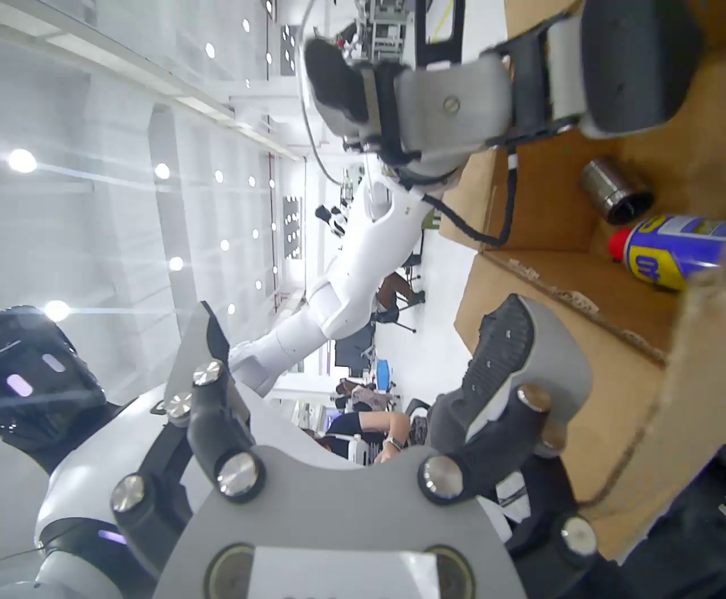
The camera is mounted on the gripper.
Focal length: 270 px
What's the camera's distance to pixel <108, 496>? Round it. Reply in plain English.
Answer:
From where the picture was taken, pixel <108, 496> is about 27 cm away.
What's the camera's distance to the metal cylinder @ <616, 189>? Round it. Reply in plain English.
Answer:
From where the picture was taken, the metal cylinder @ <616, 189> is about 28 cm away.
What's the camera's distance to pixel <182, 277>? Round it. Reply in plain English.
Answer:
From where the picture was taken, pixel <182, 277> is about 482 cm away.
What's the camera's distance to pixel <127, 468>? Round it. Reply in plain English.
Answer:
From where the picture was taken, pixel <127, 468> is about 29 cm away.
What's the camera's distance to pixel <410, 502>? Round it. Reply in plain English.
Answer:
From where the picture was taken, pixel <410, 502> is about 5 cm away.
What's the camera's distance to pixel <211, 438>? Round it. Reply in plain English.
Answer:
From where the picture was taken, pixel <211, 438> is about 7 cm away.
